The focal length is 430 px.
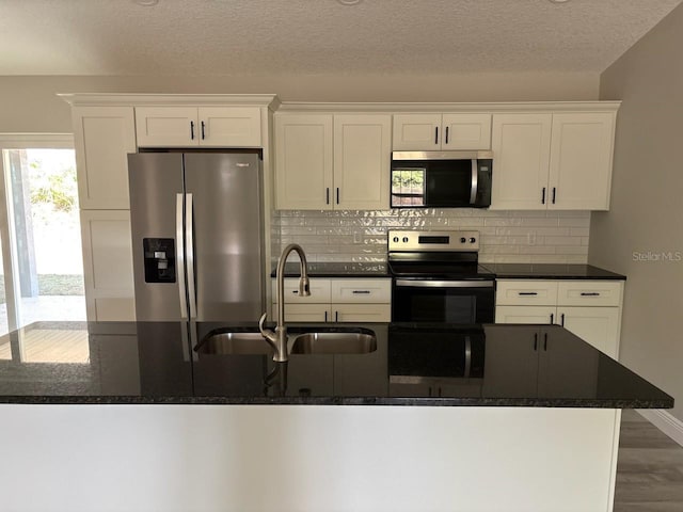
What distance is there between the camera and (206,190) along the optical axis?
2.84 meters

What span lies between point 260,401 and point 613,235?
3157mm

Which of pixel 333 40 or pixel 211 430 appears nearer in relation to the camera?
pixel 211 430

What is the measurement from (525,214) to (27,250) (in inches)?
172

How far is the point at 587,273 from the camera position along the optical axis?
125 inches

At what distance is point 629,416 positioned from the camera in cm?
287

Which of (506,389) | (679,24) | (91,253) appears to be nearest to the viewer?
(506,389)

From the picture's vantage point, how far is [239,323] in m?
1.81

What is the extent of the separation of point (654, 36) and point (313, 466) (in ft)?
10.7

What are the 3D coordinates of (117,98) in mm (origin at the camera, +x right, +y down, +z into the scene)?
(-1579, -1112, 3057)

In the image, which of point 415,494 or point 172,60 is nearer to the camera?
point 415,494

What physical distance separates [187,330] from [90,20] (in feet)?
7.45

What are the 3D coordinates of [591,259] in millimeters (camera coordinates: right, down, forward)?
(2081, 31, 3600)

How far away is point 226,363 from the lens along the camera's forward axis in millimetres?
1346

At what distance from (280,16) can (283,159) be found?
991mm

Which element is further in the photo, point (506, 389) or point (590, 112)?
point (590, 112)

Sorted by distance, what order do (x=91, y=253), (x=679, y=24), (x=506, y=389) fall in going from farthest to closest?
(x=91, y=253) → (x=679, y=24) → (x=506, y=389)

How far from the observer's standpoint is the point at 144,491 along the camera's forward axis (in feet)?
4.12

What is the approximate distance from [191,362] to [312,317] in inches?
74.6

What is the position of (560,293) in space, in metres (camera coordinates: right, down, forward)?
(1.57, 0.27, 3.10)

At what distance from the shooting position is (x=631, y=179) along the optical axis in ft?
9.96

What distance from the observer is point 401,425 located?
1.23 m

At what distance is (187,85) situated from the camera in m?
3.59
